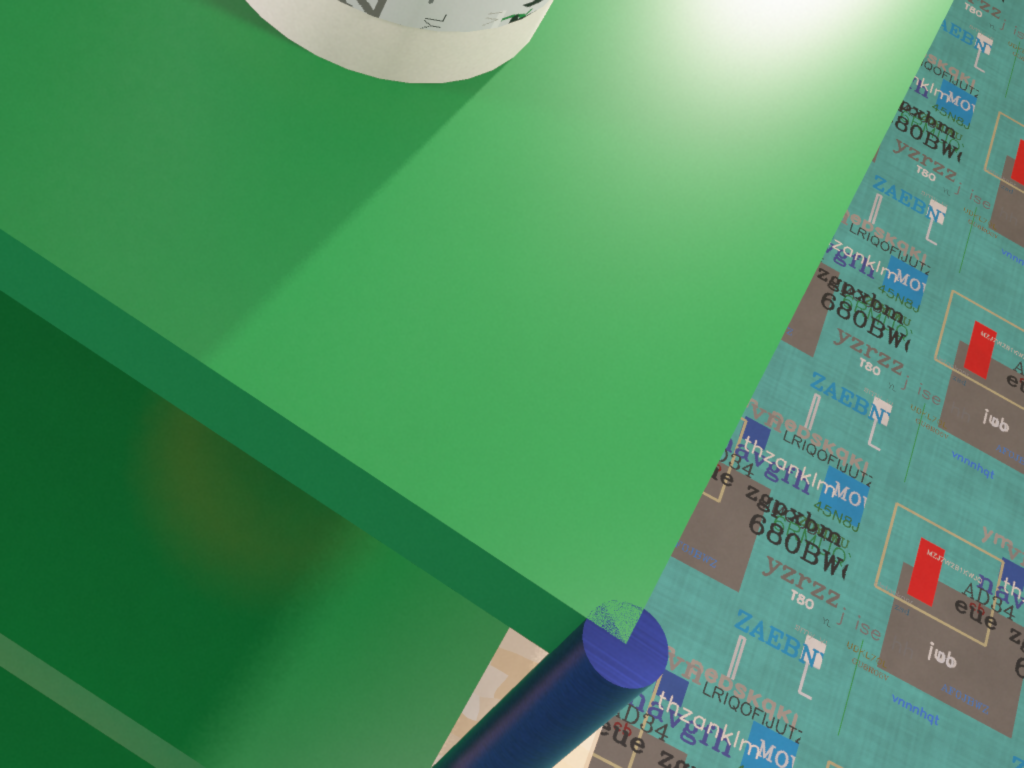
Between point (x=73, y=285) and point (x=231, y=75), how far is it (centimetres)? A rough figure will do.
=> Straight line: 5 cm.
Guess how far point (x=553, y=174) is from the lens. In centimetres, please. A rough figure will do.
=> Looks like 34 cm.
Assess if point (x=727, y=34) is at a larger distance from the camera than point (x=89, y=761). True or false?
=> false
